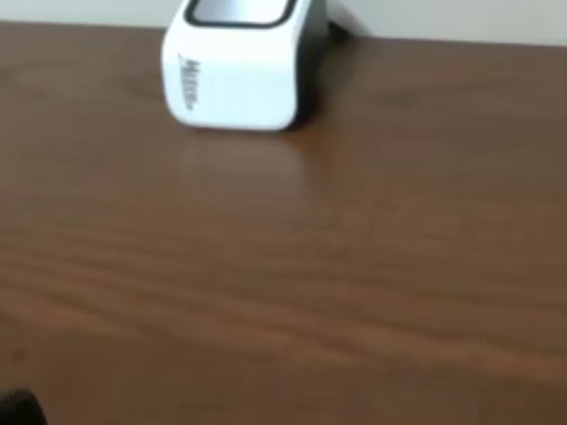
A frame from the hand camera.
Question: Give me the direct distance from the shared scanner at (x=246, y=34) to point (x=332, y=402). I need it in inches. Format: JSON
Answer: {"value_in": 9.8}

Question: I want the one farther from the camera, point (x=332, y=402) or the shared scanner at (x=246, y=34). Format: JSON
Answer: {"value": "shared scanner at (x=246, y=34)"}

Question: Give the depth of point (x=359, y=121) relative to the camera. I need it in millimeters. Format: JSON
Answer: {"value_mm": 505}

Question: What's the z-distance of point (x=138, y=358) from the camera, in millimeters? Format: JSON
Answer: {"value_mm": 354}

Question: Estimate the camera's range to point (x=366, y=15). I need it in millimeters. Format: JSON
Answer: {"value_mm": 605}

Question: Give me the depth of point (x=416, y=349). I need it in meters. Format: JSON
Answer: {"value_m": 0.332}

